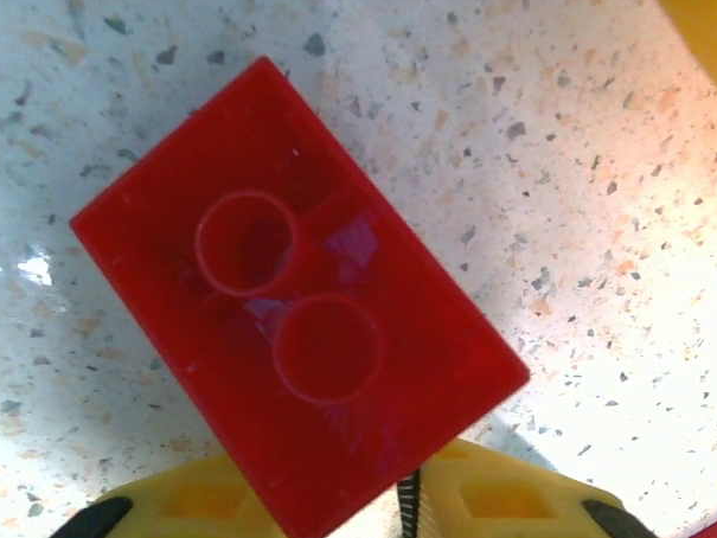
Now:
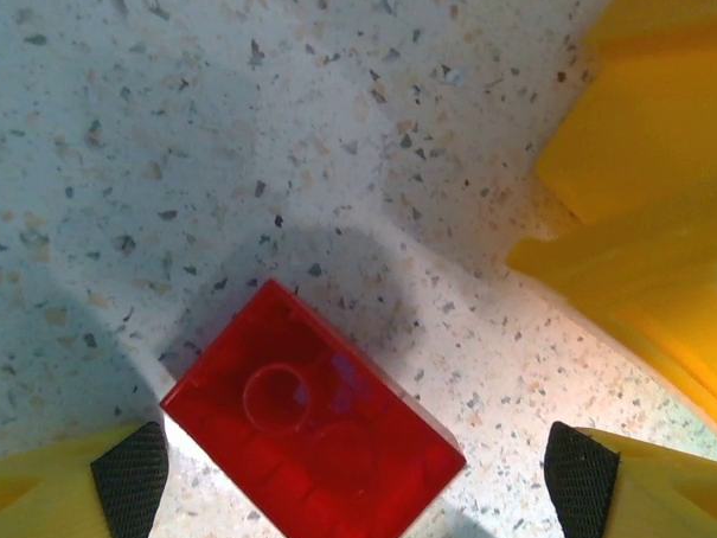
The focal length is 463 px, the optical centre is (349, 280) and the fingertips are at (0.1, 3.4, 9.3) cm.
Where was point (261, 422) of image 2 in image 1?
[214, 271]
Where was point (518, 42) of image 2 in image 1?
out of view
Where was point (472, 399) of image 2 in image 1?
[539, 277]
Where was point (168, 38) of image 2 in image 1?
out of view
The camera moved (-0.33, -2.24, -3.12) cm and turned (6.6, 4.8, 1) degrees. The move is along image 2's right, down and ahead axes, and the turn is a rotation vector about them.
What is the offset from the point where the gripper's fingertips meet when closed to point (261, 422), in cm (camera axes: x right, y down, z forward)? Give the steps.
In image 1: (214, 271)
Lens distortion: small
With the camera's turn undone = (214, 271) rotated by (-6.6, -4.8, -1) degrees = (170, 328)
Disparity in y = 328 - 422 = -94 px
Pixels from centre = 328 - 280 = 48 px
Depth = (focal length * move down - pixels from centre * move ahead) / disparity = (463 * (-2.24) - 48 * (-3.12)) / (-94) = (-1037.12 - (-149.76)) / (-94) = -887.36 / (-94) = 9.4 cm
Right of the camera = (x - centre x) * depth / focal length = (261 - 349) * 9.4 / 463 = -1.8 cm
Down from the camera = (y - centre y) * depth / focal length = (422 - 280) * 9.4 / 463 = 2.9 cm
From the fingertips = (right, down, depth) - fingertips = (-1.8, 2.9, 9.4) - (0.1, 3.4, 9.3) = (-1.9, -0.5, 0.1) cm
Between the fingers? yes
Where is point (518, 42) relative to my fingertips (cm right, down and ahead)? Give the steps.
In image 1: out of view, so can't triangulate
Depth: about 9.6 cm
Right of the camera = (x - centre x) * depth / focal length = (518 - 349) * 9.6 / 463 = 3.5 cm
Down from the camera = (y - centre y) * depth / focal length = (42 - 280) * 9.6 / 463 = -4.9 cm
From the fingertips = (right, down, depth) - fingertips = (3.5, -4.9, 9.6) - (0.1, 3.4, 9.3) = (3.4, -8.3, 0.3) cm
Between the fingers? no
